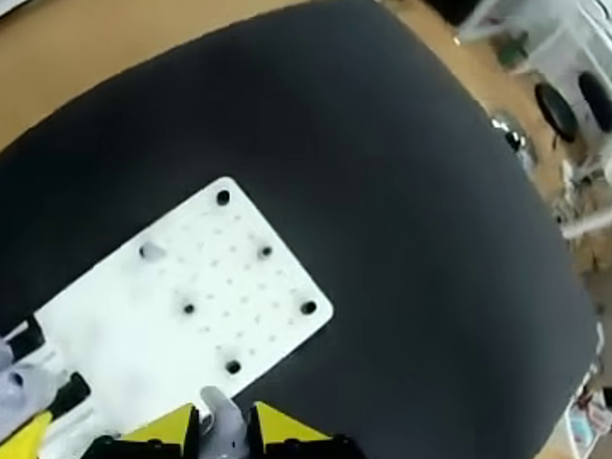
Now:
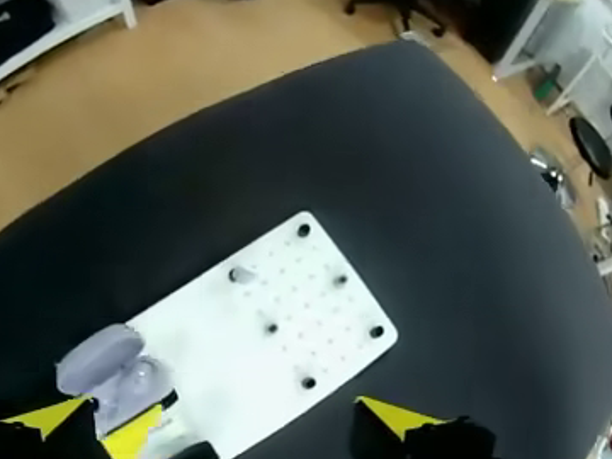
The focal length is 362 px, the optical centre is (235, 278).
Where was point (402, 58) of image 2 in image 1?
[348, 10]
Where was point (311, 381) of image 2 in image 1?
[236, 365]
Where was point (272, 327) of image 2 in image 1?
[190, 307]
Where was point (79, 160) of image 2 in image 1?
[22, 131]
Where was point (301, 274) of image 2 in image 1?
[222, 247]
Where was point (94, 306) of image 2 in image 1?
[9, 293]
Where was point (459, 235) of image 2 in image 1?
[407, 200]
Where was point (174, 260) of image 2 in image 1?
[85, 238]
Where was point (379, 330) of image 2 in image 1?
[312, 306]
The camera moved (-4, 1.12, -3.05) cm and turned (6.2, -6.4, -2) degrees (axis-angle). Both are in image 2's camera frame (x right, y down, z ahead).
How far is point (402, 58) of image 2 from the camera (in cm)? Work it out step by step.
Match in image 1: (348, 10)
Lens distortion: too large to triangulate
Depth ≈ 43.6 cm
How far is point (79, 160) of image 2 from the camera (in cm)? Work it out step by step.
Match in image 1: (22, 131)
Lens distortion: too large to triangulate
Depth ≈ 127.7 cm
